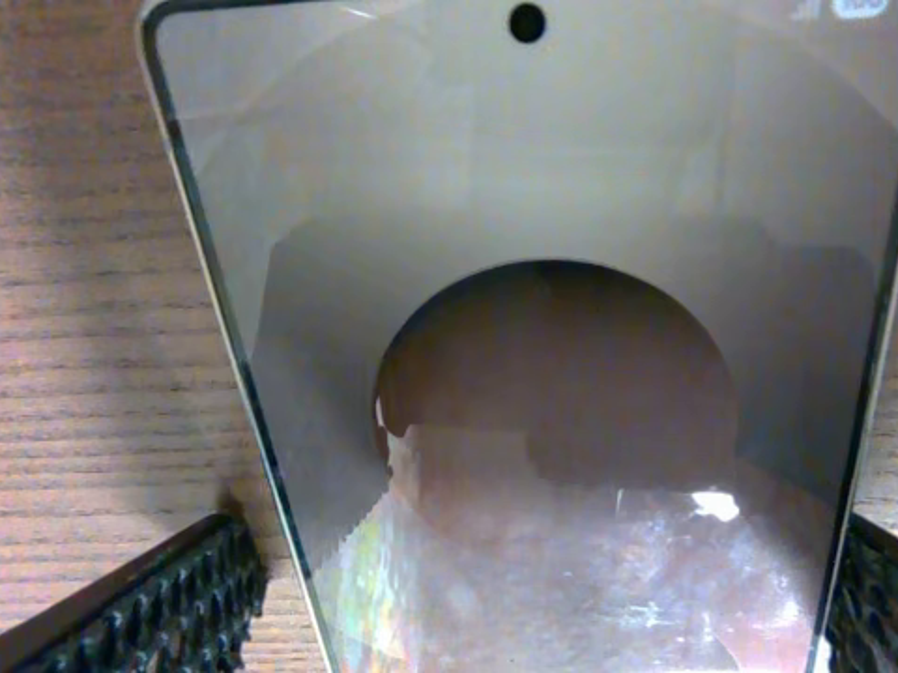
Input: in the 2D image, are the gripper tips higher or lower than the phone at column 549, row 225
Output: lower
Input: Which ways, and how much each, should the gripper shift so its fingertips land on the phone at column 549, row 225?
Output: right by 0.003 meters, up by 0.054 meters, back by 0.004 meters
